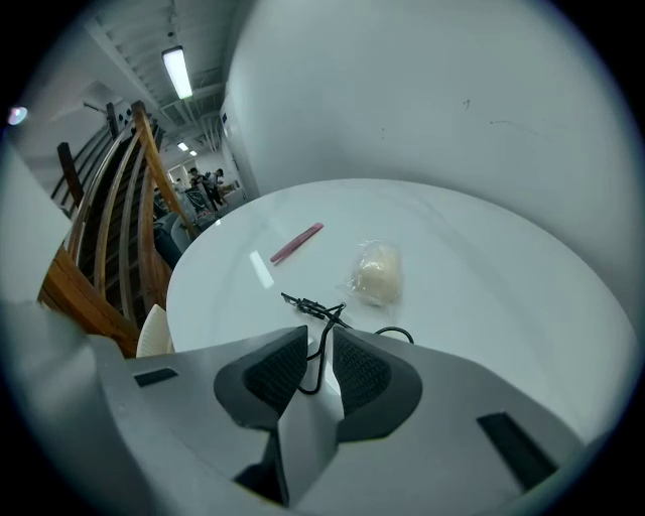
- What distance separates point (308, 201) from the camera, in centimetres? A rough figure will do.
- About 37 cm.
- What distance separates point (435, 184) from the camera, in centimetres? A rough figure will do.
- About 34 cm.
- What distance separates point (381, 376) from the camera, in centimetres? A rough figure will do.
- About 6 cm.
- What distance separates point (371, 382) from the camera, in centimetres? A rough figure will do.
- About 6 cm.
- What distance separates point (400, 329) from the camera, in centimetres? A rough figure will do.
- About 11 cm.
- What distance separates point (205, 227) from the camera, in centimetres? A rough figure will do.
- About 205 cm.
